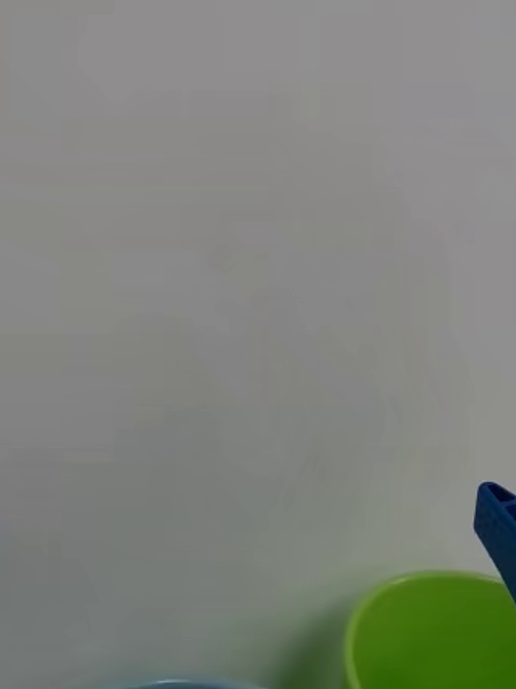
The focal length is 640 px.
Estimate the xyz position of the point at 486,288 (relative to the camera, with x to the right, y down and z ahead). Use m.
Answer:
(0.117, -0.029, 0.329)

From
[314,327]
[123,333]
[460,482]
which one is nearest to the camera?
[123,333]

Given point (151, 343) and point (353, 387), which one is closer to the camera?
point (151, 343)

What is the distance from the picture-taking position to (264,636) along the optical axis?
11.96 inches

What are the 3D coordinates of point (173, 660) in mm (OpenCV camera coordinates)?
(-36, 137, 276)

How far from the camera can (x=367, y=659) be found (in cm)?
34.1

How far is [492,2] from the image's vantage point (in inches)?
11.44

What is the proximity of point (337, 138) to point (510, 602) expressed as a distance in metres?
0.274

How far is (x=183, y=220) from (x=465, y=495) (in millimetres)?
245

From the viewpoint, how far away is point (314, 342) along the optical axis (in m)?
0.272

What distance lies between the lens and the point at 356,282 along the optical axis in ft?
0.906

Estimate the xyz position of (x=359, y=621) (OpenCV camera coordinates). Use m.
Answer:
(0.050, 0.137, 0.318)

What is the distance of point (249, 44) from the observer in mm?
233

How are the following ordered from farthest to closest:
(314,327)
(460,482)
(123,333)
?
(460,482) → (314,327) → (123,333)

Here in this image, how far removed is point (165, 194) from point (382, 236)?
0.103m

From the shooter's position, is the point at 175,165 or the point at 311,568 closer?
the point at 175,165

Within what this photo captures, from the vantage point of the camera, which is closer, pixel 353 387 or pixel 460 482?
pixel 353 387

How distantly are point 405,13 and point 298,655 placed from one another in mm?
302

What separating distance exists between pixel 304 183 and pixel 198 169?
0.153 ft

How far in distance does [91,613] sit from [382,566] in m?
0.166

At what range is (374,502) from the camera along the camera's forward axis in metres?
0.328

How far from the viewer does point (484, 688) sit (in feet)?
1.214

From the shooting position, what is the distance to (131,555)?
0.249 metres
